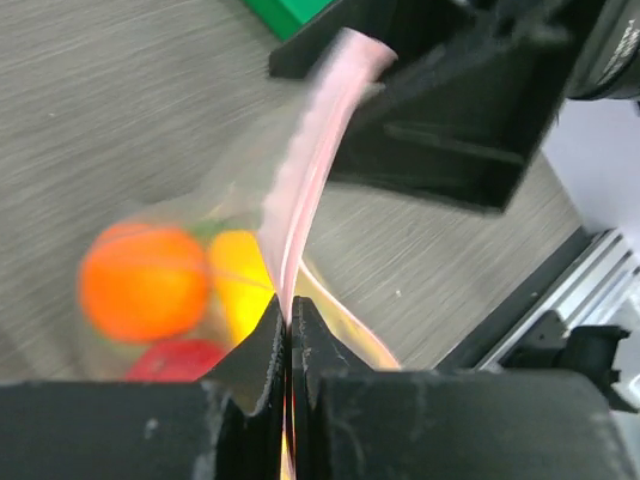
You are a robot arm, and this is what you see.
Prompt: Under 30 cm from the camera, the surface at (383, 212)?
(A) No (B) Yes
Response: (A) No

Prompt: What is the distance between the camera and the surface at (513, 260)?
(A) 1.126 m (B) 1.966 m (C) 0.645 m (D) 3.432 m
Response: (C) 0.645 m

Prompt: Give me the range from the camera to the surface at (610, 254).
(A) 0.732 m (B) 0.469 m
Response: (A) 0.732 m

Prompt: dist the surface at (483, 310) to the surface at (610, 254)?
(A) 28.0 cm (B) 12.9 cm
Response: (A) 28.0 cm

